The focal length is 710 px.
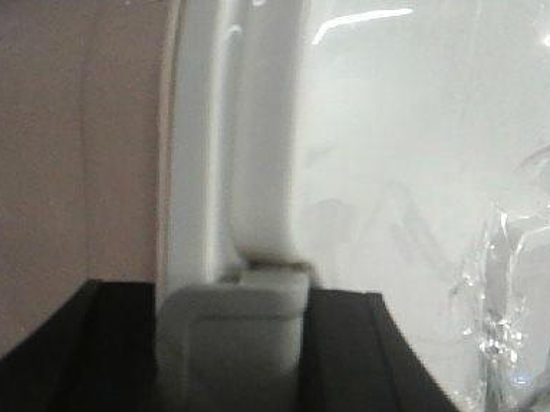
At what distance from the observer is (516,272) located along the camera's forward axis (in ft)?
0.644

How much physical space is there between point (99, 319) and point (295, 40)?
0.047 metres

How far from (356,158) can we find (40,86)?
0.084 meters

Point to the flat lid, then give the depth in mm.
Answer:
[422,88], 137 mm

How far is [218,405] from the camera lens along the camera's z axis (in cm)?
9.5

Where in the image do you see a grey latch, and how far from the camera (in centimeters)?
(236, 305), 9.9 centimeters

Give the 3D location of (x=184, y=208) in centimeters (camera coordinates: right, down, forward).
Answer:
(-1.5, 0.0, 11.5)

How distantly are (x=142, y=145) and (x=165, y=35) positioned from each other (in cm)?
2.9

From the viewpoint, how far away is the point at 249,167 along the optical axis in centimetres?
11.7

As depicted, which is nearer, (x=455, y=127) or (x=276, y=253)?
(x=276, y=253)

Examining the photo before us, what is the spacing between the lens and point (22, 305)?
0.192 m

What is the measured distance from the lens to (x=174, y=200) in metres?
0.116

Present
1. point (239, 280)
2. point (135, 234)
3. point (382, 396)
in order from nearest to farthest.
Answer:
1. point (382, 396)
2. point (239, 280)
3. point (135, 234)

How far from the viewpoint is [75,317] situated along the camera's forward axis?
95 mm

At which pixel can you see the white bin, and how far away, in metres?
[48,161], 0.163 metres

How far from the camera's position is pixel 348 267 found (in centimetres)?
13.3

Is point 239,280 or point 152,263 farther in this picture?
point 152,263

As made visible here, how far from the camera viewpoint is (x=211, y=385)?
0.313 ft

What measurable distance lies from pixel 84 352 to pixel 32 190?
0.295 ft

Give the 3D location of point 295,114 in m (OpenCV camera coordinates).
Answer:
(0.003, -0.014, 0.109)
